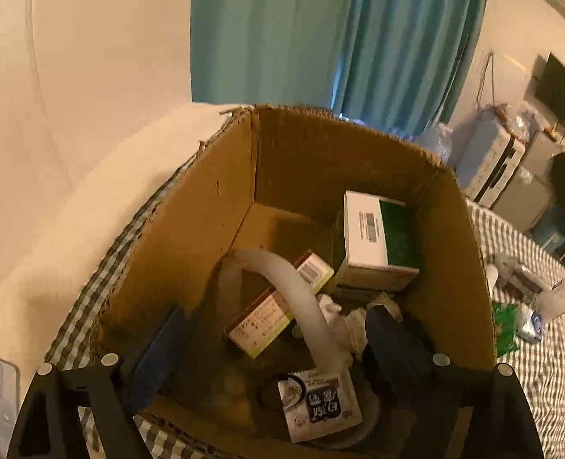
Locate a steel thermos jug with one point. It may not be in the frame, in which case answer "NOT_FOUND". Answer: NOT_FOUND
